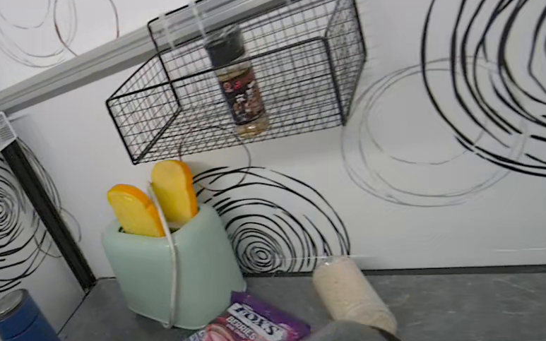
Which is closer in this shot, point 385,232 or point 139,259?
point 139,259

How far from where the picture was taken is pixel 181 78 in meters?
0.66

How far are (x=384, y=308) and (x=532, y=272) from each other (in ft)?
0.64

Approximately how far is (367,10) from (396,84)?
94mm

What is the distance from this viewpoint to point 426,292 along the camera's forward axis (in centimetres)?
70.5

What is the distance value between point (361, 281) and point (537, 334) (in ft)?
0.61

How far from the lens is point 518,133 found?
25.95 inches

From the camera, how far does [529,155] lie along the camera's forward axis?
0.67 metres

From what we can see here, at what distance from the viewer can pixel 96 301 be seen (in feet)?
2.96

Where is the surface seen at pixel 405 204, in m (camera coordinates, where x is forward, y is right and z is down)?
(0.741, 0.173, 0.048)

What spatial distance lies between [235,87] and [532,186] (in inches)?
15.51

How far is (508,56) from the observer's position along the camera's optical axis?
62.2 cm

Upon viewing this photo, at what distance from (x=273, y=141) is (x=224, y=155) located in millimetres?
85

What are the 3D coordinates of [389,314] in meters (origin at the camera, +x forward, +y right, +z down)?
(0.623, 0.134, 0.166)

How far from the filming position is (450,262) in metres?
0.76

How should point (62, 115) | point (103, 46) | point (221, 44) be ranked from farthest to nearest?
point (62, 115), point (103, 46), point (221, 44)

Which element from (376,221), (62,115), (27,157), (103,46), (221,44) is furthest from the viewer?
(27,157)

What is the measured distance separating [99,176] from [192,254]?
30.0 cm

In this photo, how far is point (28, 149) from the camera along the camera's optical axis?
2.896 feet

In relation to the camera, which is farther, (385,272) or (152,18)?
(385,272)

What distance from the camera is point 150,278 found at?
2.350 feet

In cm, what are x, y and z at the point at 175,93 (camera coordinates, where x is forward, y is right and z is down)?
(67.4, -14.1, -10.2)

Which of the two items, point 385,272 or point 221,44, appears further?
point 385,272
